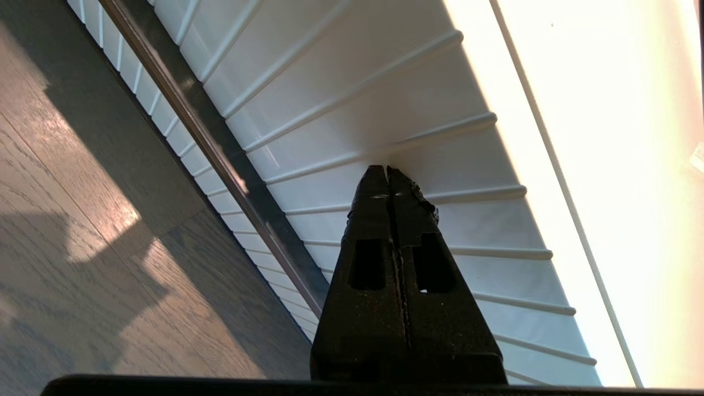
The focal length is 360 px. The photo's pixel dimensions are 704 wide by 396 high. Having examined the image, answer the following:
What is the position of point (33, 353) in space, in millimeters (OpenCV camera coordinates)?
(-313, 149, 343)

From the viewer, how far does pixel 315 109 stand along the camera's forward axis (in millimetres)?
134

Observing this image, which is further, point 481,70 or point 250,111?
point 250,111

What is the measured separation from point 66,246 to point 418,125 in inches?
16.30

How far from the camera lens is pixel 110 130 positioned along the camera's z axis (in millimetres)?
393

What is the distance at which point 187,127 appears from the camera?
194mm

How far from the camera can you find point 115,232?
0.388m

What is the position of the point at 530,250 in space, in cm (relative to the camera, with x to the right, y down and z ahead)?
(5.3, 1.5, 10.5)

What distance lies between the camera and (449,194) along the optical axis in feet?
0.372

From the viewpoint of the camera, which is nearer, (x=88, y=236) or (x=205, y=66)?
(x=205, y=66)

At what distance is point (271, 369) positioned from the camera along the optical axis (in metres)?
0.478

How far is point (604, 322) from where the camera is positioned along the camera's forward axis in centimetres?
11.8

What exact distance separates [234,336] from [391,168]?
413 millimetres

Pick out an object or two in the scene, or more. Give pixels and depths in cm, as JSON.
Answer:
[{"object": "handle", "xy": [220, 149], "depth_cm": 19.7}]

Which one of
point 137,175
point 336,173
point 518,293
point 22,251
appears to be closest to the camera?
point 518,293

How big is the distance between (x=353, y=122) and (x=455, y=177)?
4.0 centimetres

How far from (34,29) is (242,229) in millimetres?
310

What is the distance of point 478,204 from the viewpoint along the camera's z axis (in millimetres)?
108
